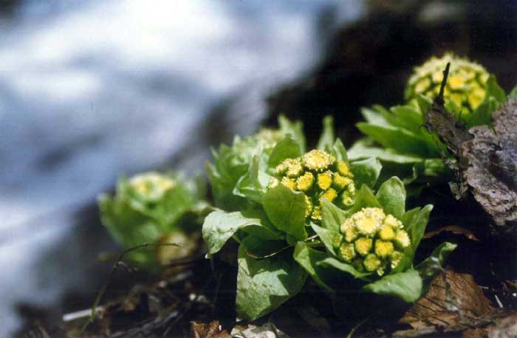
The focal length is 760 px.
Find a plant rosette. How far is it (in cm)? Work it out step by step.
Position in the image: (283, 215)
Opposite edges: (236, 308), (331, 119)
Span in the image = √((331 - 236)² + (308 - 119)²) = 212 px
True span ≈ 13.0 cm
Distance = focal length · true span / span in the image = 760 · 13.0 / 212 = 46.6 cm
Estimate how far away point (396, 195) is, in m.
0.452
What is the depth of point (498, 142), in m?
0.469
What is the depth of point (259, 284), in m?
0.458
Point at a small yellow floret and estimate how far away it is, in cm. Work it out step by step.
Position in the image: (317, 160)
Opposite edges: (303, 160), (334, 159)
Span in the image = √((334 - 303)² + (160 - 159)²) = 31 px
True span ≈ 1.9 cm
Distance = focal length · true span / span in the image = 760 · 1.9 / 31 = 46.6 cm
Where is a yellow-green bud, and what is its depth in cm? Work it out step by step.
Position in the image: (456, 83)
Opposite edges: (410, 77), (486, 84)
Span in the image = √((486 - 410)² + (84 - 77)²) = 76 px
True span ≈ 5.5 cm
Distance = focal length · true span / span in the image = 760 · 5.5 / 76 = 55.0 cm
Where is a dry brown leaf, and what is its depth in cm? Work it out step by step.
Position in the image: (450, 305)
Opposite edges: (400, 319), (486, 298)
Span in the image = √((486 - 400)² + (319 - 298)²) = 89 px
True span ≈ 5.2 cm
Distance = focal length · true span / span in the image = 760 · 5.2 / 89 = 44.4 cm
